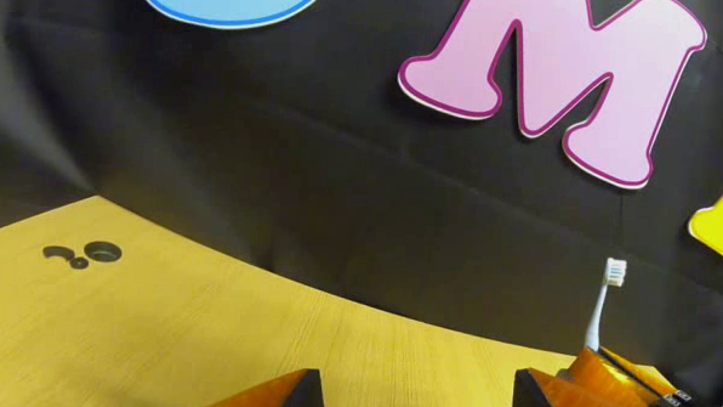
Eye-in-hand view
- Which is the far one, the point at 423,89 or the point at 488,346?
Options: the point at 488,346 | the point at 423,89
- the point at 488,346
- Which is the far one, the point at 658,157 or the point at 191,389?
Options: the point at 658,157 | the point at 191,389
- the point at 658,157
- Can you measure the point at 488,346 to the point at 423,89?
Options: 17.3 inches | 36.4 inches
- 17.3 inches
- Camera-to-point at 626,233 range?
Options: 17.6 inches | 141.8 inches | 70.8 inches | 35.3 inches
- 17.6 inches
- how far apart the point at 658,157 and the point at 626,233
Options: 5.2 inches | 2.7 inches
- 5.2 inches
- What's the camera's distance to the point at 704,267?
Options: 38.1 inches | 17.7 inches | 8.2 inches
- 17.7 inches
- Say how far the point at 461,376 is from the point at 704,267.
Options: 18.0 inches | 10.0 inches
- 18.0 inches
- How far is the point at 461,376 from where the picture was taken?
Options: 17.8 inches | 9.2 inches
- 17.8 inches
